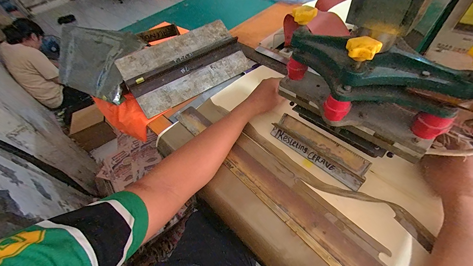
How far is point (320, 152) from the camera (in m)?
0.394
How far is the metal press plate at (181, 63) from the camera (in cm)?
61.4
